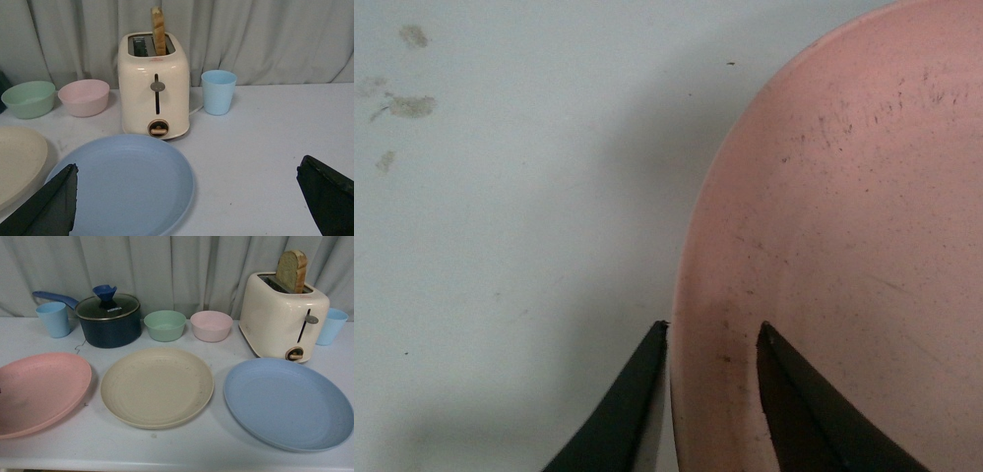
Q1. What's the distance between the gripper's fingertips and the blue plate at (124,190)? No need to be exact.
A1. 35 centimetres

